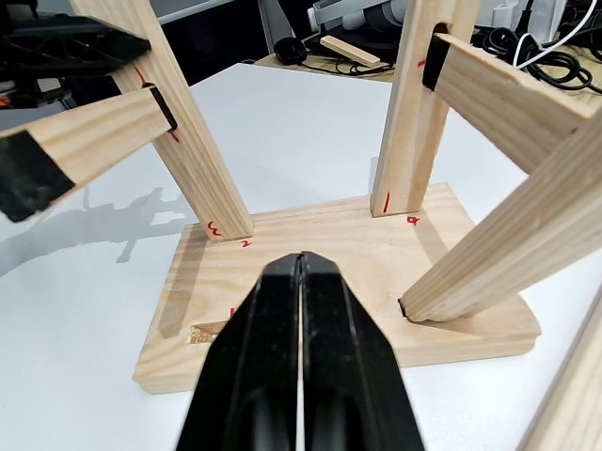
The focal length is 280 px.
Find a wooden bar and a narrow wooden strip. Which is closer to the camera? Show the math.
Wooden bar: at (417, 113), depth ~ 18.0 cm
Narrow wooden strip: at (546, 225), depth ~ 8.8 cm
Compare the depths: 8.8 < 18.0
Closer to the camera: narrow wooden strip
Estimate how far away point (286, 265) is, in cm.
8.7
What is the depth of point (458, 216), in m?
0.218
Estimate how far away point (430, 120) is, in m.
0.183
